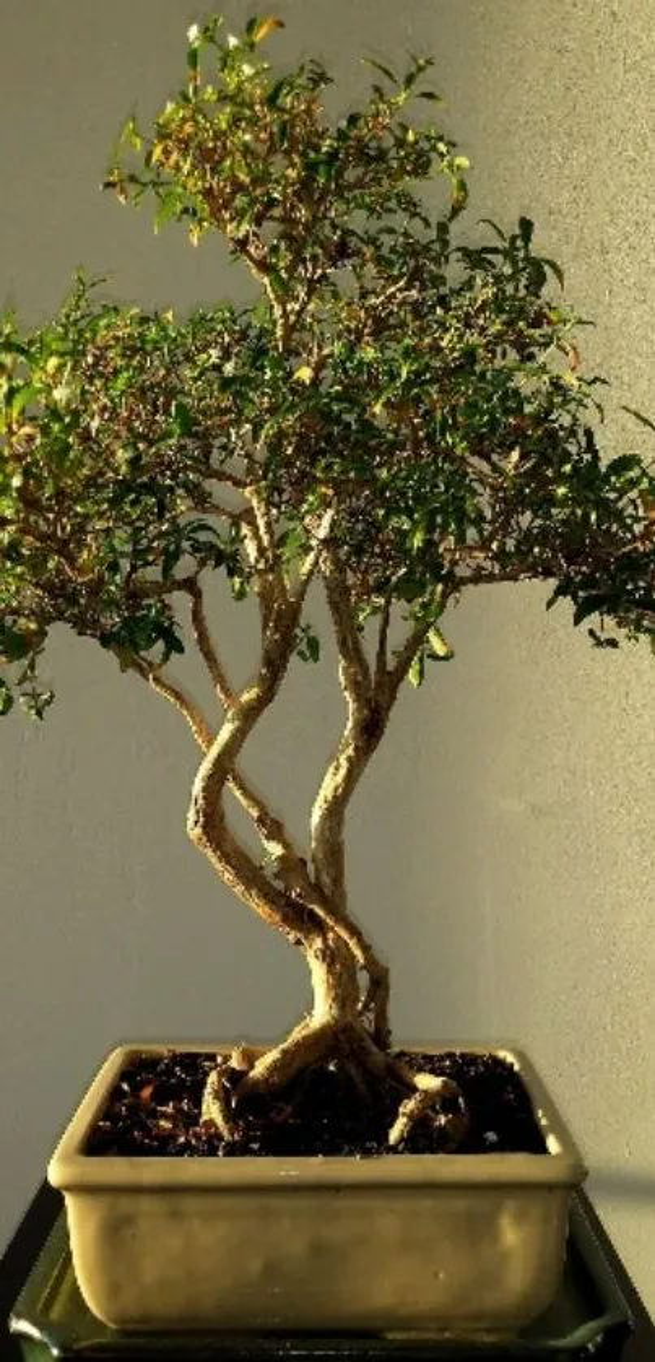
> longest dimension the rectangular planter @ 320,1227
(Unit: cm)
21.6
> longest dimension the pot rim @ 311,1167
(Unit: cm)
22.5
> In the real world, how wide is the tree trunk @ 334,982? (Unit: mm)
23
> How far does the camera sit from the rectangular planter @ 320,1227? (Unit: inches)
38.4
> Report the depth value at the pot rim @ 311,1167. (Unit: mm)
973
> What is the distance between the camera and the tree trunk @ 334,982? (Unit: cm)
110.5
